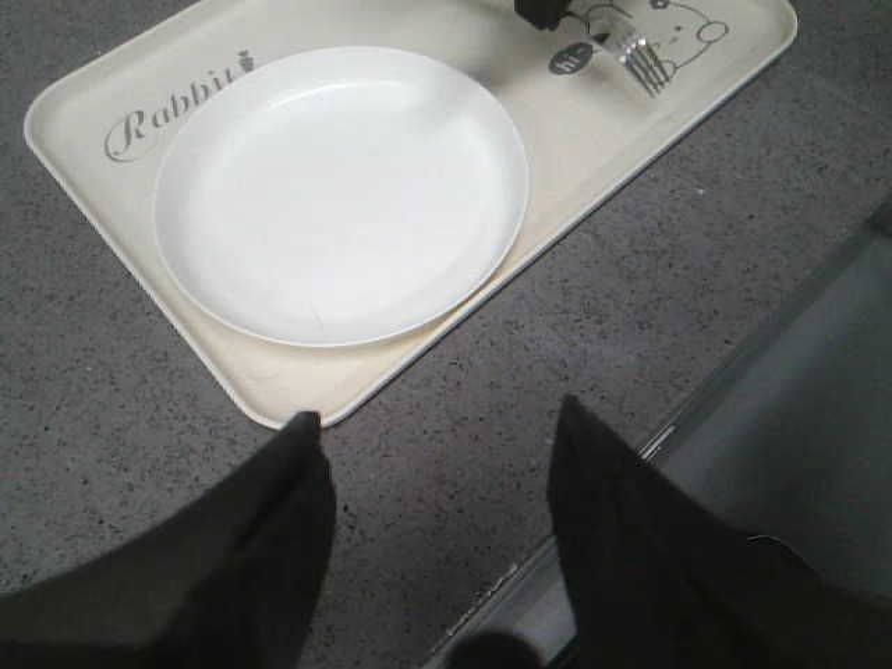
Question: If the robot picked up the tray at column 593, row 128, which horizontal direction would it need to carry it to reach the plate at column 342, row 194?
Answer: left

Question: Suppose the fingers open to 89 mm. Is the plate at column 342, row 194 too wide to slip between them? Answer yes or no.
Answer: yes

